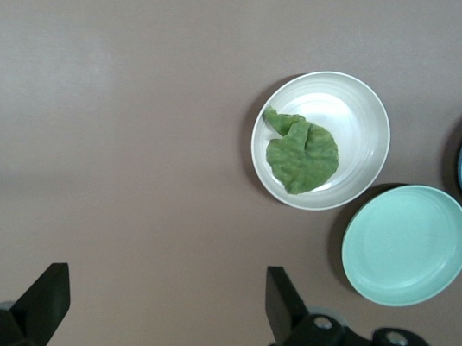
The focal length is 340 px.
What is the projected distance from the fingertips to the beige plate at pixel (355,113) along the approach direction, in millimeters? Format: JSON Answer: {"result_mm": 321}
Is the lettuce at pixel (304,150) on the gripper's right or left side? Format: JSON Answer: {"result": "right"}
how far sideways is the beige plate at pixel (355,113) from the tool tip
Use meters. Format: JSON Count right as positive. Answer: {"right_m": 0.247}
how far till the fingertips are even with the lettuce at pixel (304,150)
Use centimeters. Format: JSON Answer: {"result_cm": 31.4}
